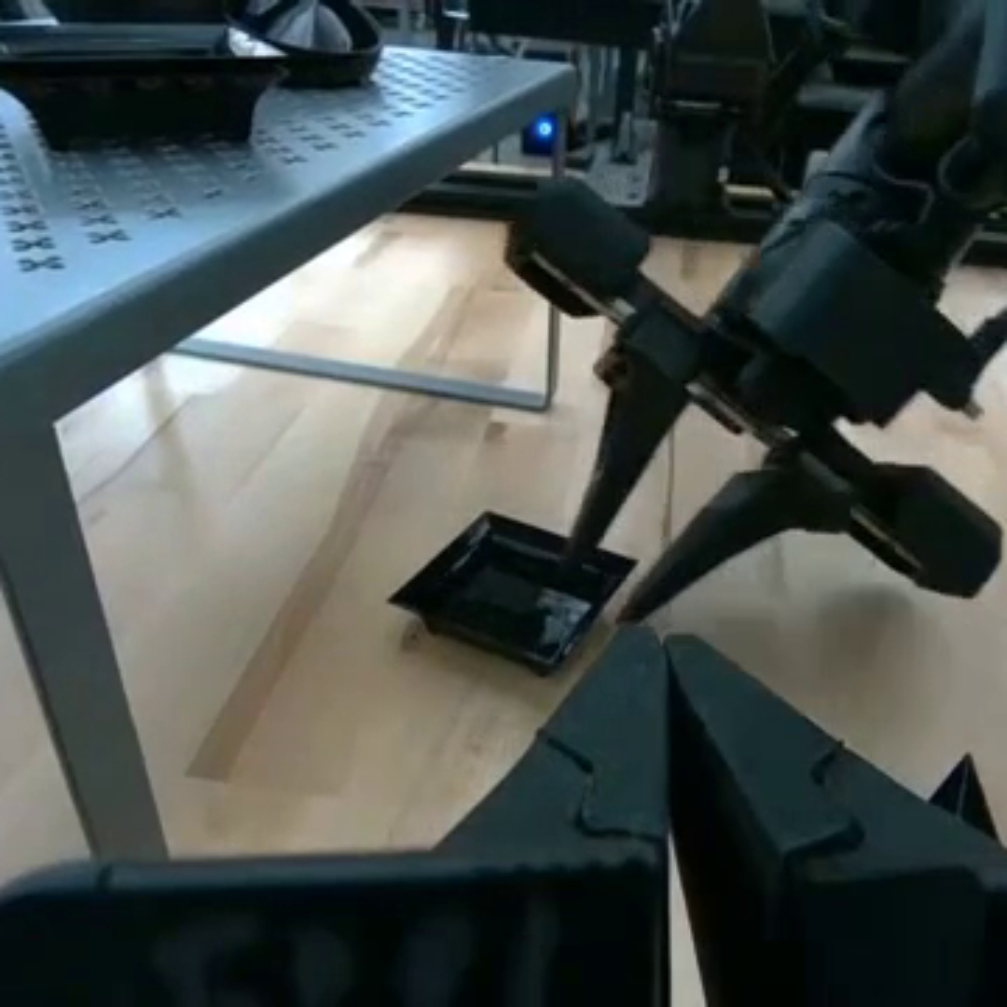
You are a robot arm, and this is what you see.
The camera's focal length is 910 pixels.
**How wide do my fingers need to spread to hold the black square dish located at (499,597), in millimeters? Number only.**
69

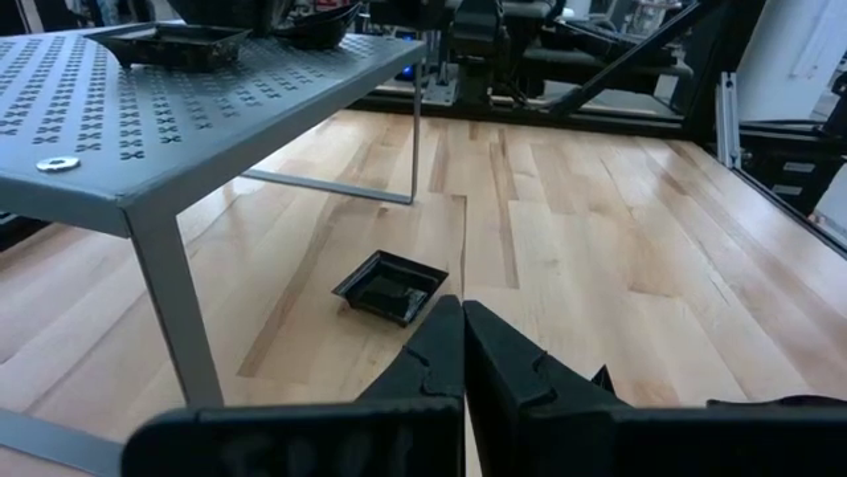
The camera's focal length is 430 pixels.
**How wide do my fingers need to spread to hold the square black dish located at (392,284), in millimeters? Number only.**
62

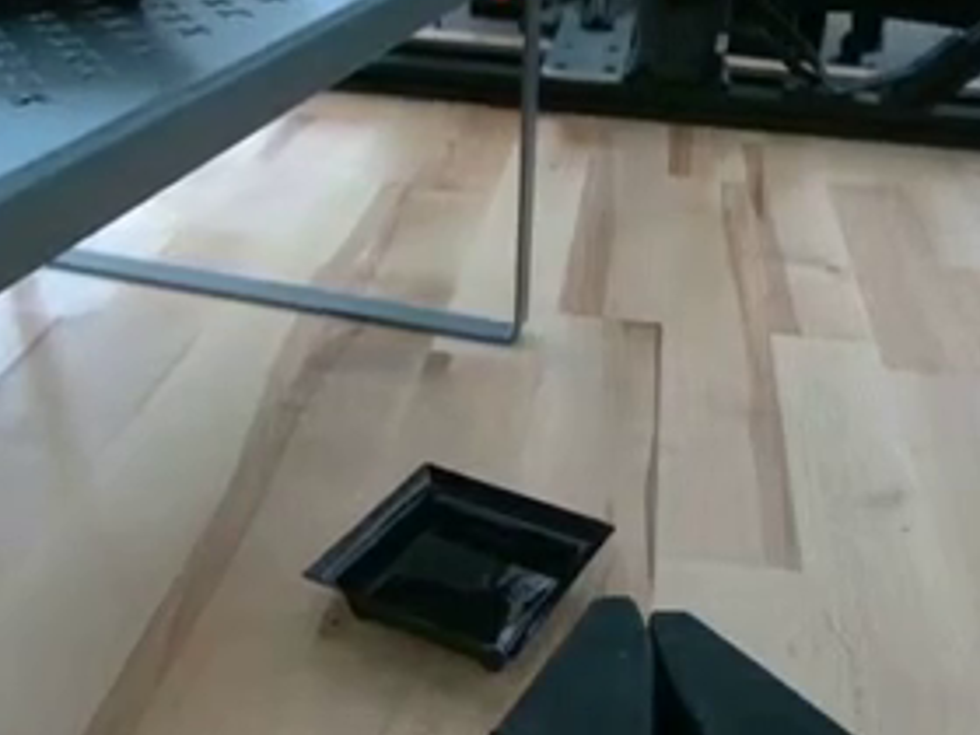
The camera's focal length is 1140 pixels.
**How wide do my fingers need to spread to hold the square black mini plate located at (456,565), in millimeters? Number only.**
68

